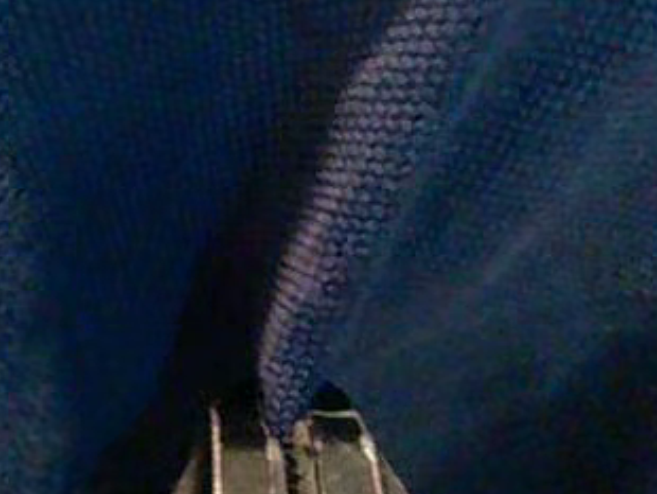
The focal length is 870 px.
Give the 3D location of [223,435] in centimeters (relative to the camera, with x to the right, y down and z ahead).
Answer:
(-1.0, 1.8, 8.0)

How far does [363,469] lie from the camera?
7.9cm

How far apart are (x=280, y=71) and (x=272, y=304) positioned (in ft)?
0.075

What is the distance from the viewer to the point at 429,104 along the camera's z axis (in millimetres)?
79

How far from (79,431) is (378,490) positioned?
28mm

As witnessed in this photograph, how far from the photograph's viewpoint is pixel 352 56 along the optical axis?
3.17 inches

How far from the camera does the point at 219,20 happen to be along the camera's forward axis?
0.079m

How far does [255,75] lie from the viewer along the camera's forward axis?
3.29 inches

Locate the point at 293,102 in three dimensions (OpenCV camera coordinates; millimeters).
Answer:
(-4, -14, 85)

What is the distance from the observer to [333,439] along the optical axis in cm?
8.2

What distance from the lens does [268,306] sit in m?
0.085

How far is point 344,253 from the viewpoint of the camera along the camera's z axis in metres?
0.083

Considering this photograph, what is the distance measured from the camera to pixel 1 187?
7.2cm

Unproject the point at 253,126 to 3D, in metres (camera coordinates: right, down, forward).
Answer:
(-0.008, -0.012, 0.087)
